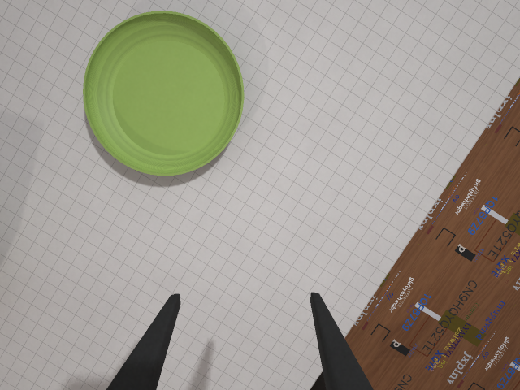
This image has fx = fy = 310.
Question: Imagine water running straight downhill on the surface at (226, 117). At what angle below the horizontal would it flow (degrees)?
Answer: 27

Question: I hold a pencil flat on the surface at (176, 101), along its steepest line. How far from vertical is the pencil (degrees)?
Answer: 90

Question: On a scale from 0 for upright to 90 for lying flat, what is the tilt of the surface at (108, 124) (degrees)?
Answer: 59

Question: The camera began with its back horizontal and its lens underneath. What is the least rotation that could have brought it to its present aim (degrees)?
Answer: 4

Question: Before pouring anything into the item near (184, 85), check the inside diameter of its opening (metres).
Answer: 0.15

